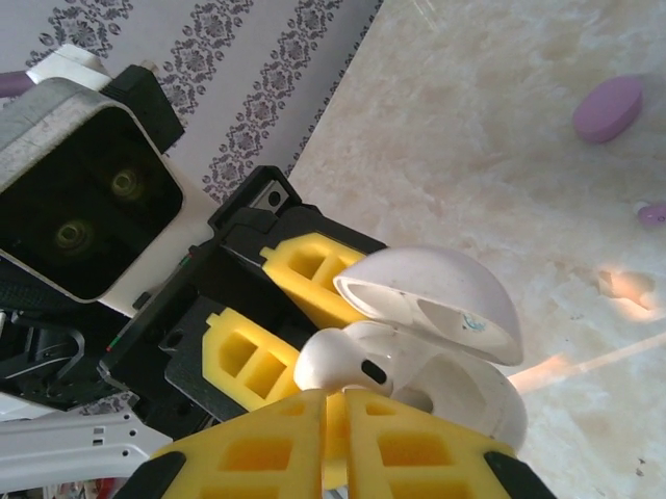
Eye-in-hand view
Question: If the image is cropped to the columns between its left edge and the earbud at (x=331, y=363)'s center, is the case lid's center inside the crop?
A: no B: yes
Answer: A

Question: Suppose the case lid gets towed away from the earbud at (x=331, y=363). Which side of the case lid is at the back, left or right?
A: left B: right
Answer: A

